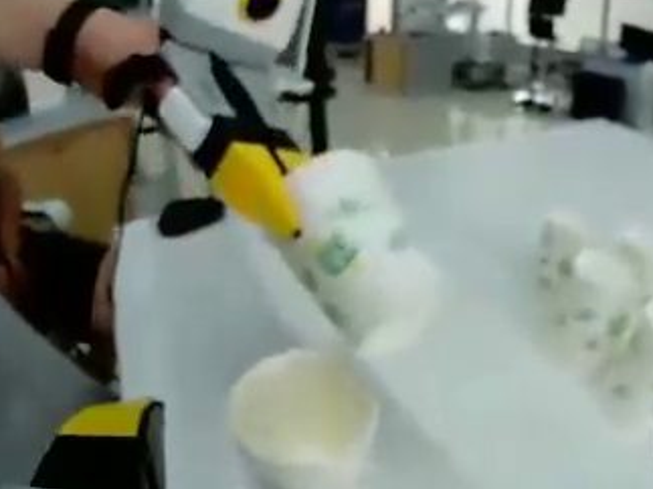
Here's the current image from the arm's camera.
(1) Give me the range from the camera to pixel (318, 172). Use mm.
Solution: 199 mm
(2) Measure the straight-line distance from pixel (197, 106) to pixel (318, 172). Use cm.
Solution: 7.2 cm
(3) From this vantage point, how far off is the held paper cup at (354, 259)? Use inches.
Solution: 7.1 in
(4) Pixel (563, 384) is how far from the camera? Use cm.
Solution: 27.9 cm
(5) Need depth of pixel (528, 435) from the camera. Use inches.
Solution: 9.8 in
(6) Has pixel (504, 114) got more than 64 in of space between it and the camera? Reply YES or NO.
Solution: YES
